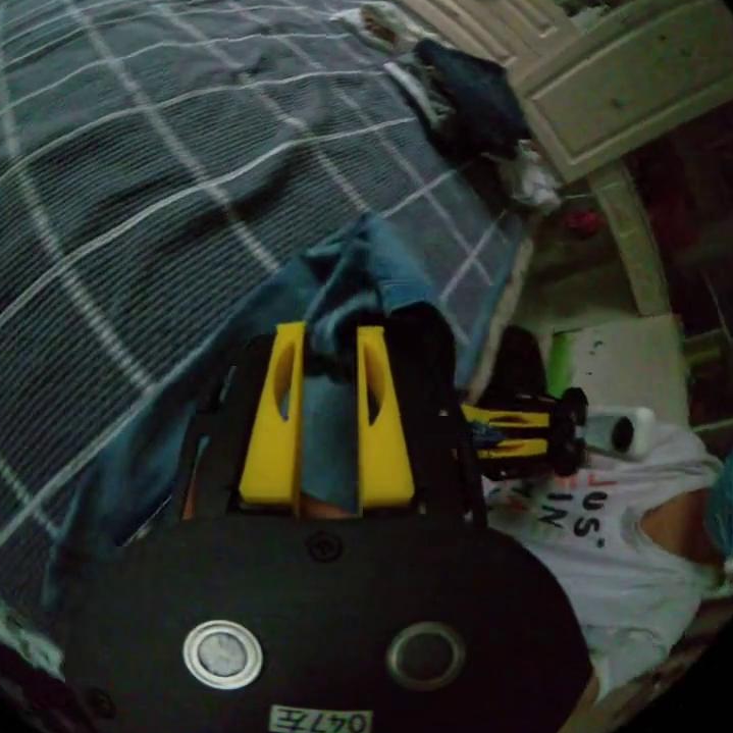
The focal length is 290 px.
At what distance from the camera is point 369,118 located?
0.58 m

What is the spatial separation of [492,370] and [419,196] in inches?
19.58

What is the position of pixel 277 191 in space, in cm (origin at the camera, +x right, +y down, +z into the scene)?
(-14.4, -29.2, 40.8)

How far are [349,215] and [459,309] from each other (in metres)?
0.33

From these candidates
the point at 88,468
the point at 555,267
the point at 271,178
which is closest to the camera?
the point at 88,468

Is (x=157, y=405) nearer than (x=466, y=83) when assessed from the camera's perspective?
Yes

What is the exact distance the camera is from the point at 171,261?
308 mm

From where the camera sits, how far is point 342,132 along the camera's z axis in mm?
515

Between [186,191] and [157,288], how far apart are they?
0.16m

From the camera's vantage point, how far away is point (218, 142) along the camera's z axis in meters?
0.35

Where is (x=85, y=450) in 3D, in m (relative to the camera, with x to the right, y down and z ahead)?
(-0.315, 0.111, 0.223)

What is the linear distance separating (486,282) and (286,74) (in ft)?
2.49

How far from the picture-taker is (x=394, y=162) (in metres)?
0.60

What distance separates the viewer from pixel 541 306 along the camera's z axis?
264.3 cm

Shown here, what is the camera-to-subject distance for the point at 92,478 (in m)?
0.20

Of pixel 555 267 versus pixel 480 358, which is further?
pixel 555 267

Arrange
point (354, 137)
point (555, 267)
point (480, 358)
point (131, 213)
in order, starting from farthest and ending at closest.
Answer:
point (555, 267), point (480, 358), point (354, 137), point (131, 213)

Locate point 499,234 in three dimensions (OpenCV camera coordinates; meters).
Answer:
(0.455, -0.420, 0.849)

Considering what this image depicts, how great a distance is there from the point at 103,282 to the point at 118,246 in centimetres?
5.5

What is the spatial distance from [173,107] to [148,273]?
13.47 inches

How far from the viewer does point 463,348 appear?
1.973ft

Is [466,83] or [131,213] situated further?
[466,83]

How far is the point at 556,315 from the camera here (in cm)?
244.1
